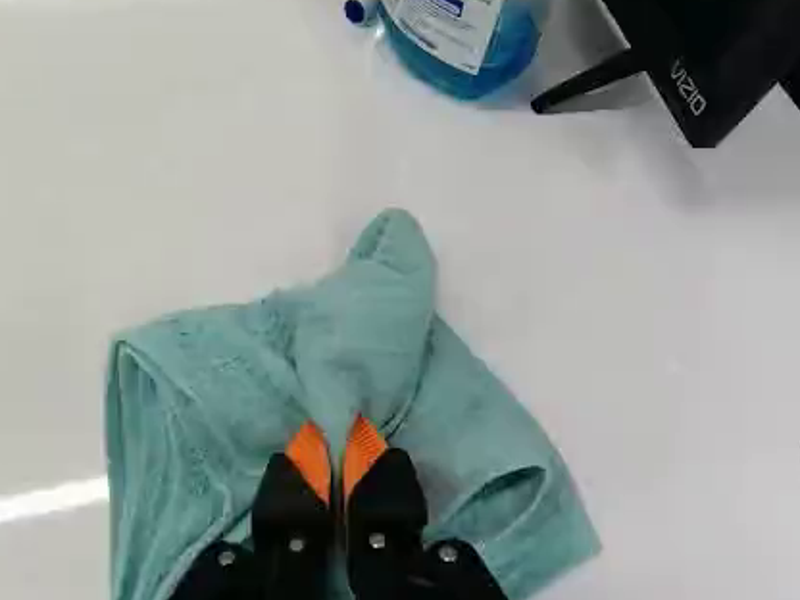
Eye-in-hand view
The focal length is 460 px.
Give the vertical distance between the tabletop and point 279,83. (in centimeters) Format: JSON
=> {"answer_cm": 0.0}
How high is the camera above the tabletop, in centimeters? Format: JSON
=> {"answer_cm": 21.2}
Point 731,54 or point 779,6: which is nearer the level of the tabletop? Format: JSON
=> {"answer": "point 731,54"}
